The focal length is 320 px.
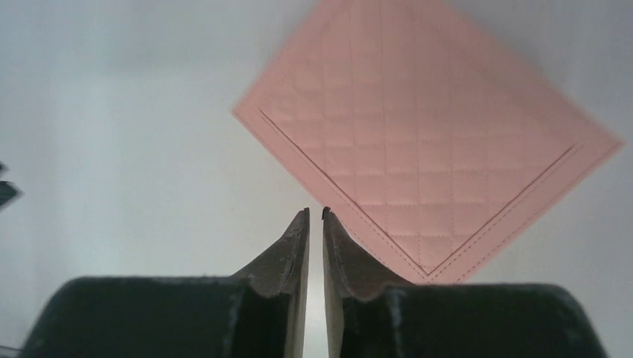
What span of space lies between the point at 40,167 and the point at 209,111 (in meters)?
0.31

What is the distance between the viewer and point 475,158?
0.25 m

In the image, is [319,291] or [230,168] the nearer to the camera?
[319,291]

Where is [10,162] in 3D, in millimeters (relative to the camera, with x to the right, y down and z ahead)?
(-490, -27, 504)

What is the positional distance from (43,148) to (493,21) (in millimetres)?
623

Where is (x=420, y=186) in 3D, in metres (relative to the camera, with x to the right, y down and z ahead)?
(0.080, 0.006, 0.254)

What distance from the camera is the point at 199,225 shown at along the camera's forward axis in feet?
1.36

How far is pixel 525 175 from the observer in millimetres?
243

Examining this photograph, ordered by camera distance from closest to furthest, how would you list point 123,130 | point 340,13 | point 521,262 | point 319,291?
point 340,13 < point 521,262 < point 319,291 < point 123,130

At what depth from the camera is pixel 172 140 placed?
0.42 metres

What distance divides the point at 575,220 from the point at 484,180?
12.8 centimetres

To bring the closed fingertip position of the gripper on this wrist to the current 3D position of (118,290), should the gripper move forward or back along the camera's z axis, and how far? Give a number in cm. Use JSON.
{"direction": "back", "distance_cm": 11.7}

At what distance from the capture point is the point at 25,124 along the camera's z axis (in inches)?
19.37

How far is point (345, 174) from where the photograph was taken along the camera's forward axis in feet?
0.85

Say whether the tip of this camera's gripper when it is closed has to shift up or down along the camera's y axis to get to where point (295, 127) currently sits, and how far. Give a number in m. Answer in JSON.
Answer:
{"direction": "up", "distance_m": 0.060}

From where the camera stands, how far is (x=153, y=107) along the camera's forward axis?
1.396 feet

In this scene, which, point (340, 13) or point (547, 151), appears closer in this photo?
point (547, 151)

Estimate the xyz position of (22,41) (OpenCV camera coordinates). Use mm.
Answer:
(-453, -210, 487)

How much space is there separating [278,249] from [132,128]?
1.399 ft

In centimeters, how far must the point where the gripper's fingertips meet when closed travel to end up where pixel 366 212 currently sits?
10.6

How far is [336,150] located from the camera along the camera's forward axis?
0.27m

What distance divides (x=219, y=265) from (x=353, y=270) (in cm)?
36.3

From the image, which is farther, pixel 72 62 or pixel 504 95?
pixel 72 62

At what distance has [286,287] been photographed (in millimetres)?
67

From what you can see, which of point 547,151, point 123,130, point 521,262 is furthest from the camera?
point 123,130

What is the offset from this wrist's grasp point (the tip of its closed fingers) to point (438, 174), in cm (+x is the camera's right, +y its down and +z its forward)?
(9.6, -2.0, 10.5)

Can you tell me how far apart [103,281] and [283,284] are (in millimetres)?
42
